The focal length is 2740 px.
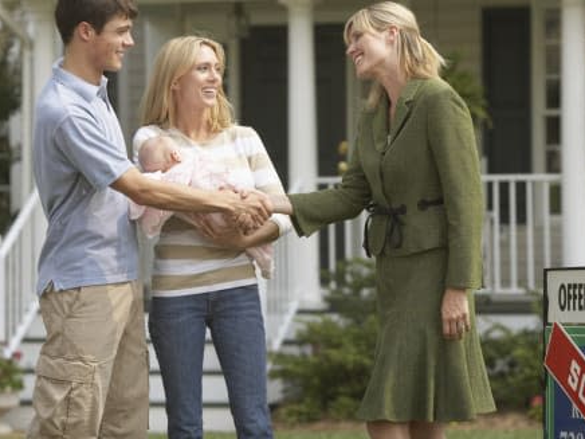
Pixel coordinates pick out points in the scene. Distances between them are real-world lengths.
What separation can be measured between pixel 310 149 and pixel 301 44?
803 mm

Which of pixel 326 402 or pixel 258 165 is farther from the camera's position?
pixel 326 402

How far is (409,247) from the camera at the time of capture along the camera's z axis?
28.9ft

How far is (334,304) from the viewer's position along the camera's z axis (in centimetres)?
2046

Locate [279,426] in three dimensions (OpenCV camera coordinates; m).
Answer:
(-0.09, 1.44, 19.07)

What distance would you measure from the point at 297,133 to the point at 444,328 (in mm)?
12293

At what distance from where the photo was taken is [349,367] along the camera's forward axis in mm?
18547

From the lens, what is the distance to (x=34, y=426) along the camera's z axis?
338 inches

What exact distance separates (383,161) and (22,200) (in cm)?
1535

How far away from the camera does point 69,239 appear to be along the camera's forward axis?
856 cm

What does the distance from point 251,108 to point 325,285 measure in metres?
2.68

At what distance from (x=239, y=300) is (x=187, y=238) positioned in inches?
10.5

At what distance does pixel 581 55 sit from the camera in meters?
20.2

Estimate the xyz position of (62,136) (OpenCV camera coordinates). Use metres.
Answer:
(-0.71, -0.26, 8.43)

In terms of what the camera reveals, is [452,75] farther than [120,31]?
Yes

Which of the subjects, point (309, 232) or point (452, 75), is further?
point (452, 75)

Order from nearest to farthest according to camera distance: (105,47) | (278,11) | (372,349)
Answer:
(105,47) → (372,349) → (278,11)

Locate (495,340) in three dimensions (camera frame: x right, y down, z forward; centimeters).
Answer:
(144, 86, 1950)

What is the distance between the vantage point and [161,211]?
8883mm

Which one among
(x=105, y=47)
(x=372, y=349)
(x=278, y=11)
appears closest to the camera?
(x=105, y=47)

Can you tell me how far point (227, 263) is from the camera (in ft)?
29.7

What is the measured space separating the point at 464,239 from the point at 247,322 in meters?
0.88

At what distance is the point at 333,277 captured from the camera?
1997cm
